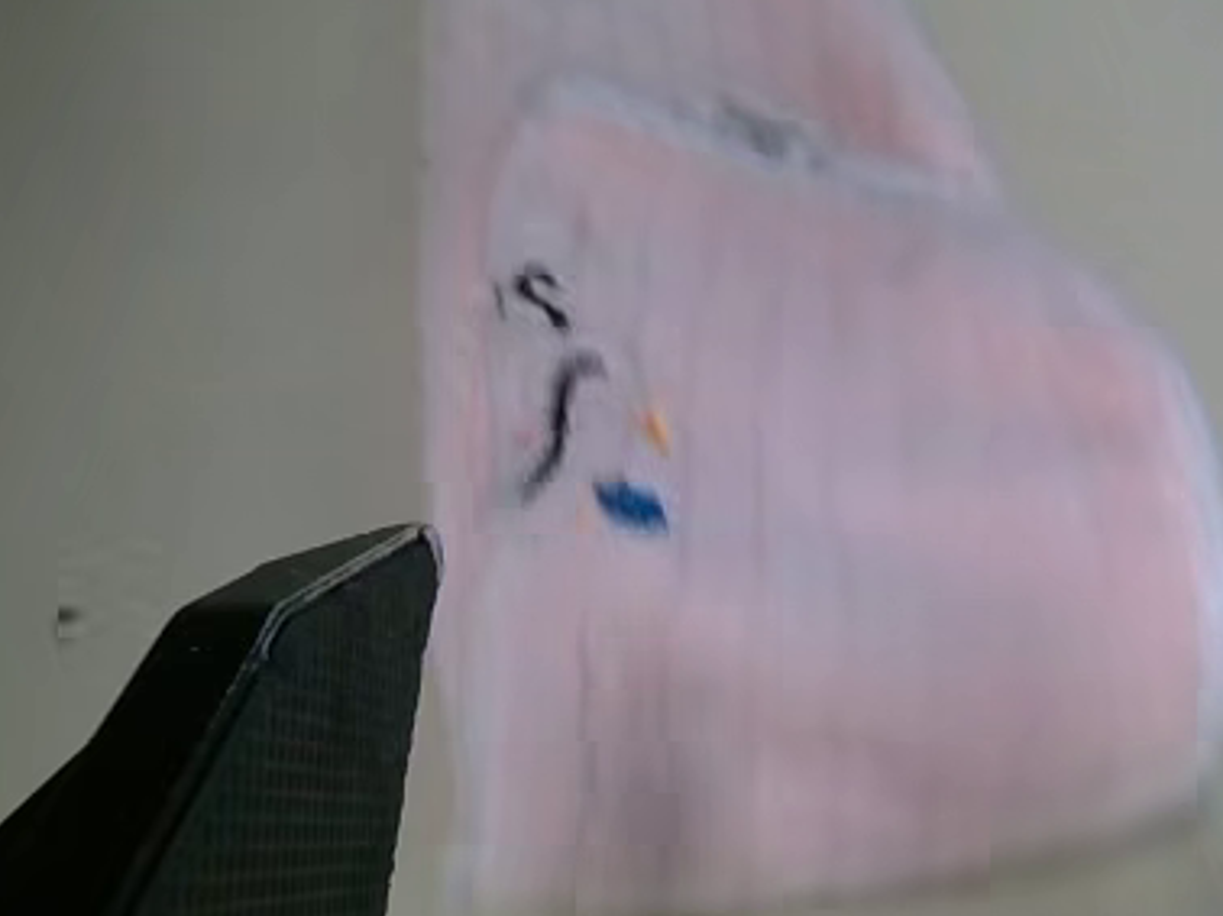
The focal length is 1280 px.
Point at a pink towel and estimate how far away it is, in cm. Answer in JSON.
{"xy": [852, 577], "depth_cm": 20.6}
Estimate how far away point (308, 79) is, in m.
0.26
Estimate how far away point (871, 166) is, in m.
0.28
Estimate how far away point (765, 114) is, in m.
0.28
